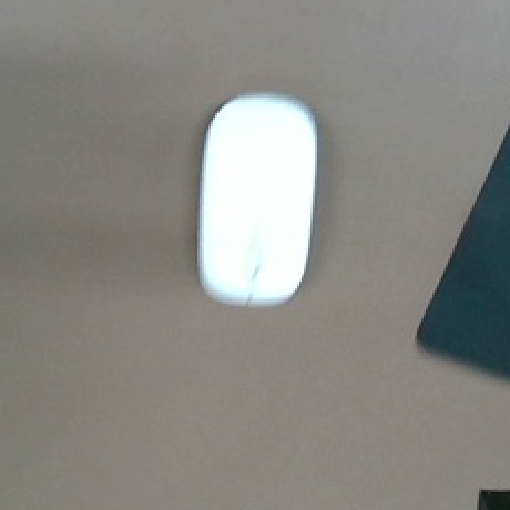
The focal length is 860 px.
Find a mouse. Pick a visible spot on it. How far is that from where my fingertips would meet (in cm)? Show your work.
Where the fingertips would meet: pixel (227, 509), depth ≈ 16.4 cm
Mouse: pixel (262, 140), depth ≈ 45.7 cm
Forward = object depth - fingertip depth = 45.7 - 16.4 = 29.3 cm
Right of the fingertips ≈ 0.0 cm
Down from the fingertips ≈ -8.6 cm
Distance = sqrt(forward^2 + right^2 + down^2) = sqrt(29.3^2 + 0.0^2 + (-8.6)^2) = 30.5 cm
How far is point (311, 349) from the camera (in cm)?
49.9
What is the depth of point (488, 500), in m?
0.143
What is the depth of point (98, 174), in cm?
47.3
